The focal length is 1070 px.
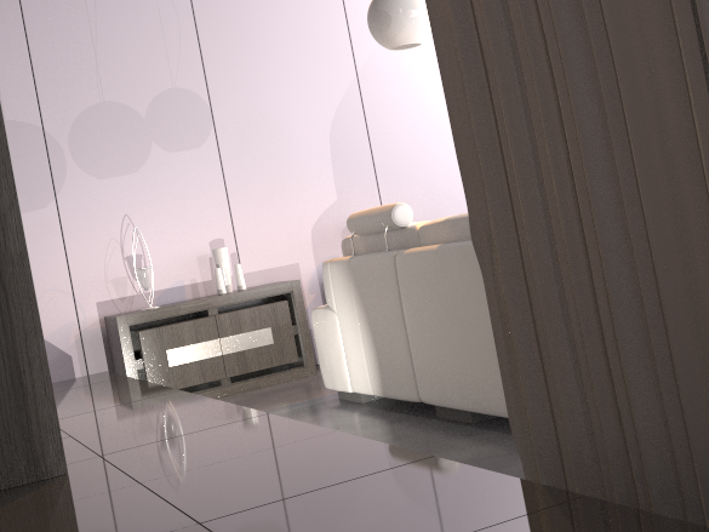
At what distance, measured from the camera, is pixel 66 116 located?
6.09 m

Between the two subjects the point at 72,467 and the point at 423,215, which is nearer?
the point at 72,467

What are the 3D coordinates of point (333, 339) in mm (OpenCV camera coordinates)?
(-94, 335, 4902)

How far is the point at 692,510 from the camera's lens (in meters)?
1.74

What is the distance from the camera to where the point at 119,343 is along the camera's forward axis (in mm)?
5793

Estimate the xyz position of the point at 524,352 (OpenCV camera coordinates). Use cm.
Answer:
(33, 17, 209)

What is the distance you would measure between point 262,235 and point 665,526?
16.9 ft

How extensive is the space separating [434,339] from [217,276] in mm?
2400

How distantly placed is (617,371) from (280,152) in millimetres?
4931

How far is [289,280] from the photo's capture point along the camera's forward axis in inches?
259

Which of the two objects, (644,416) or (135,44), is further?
(135,44)

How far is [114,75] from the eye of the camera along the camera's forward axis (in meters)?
6.21

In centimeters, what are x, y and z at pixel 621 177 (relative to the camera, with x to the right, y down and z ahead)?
(43, -14, 173)

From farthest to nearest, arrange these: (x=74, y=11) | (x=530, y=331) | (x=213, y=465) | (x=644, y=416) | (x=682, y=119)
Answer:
(x=74, y=11), (x=213, y=465), (x=530, y=331), (x=644, y=416), (x=682, y=119)

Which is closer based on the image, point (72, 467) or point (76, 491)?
point (76, 491)

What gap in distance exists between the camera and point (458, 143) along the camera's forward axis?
2.15 meters

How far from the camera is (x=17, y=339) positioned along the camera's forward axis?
8.97 ft

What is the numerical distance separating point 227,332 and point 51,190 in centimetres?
129

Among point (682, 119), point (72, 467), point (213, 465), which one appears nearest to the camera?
point (682, 119)

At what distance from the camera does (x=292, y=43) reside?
6.66 meters

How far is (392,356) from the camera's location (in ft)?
14.3

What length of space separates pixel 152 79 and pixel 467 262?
325cm

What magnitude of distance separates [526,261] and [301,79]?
4.83 metres
